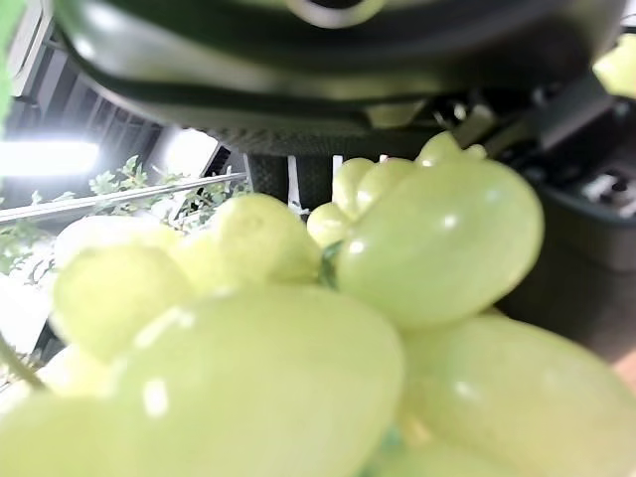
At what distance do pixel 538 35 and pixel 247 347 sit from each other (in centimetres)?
6.2

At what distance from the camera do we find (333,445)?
0.141 feet

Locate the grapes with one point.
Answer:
[298,328]

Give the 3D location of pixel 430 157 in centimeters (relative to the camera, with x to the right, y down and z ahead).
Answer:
(2.0, -2.0, 6.3)

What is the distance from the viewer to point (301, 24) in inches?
1.60

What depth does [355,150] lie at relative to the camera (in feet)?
0.239

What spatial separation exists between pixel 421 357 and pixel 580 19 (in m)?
0.056

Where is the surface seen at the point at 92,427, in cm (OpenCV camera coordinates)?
(-3.5, 2.5, 4.3)

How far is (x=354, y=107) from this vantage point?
5.2cm

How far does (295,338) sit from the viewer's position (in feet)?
0.145

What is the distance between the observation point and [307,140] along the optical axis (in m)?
0.068

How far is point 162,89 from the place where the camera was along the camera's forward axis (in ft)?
0.158

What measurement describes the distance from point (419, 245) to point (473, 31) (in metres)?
0.031

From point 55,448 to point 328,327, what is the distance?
42 mm

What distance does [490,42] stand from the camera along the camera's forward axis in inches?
1.72
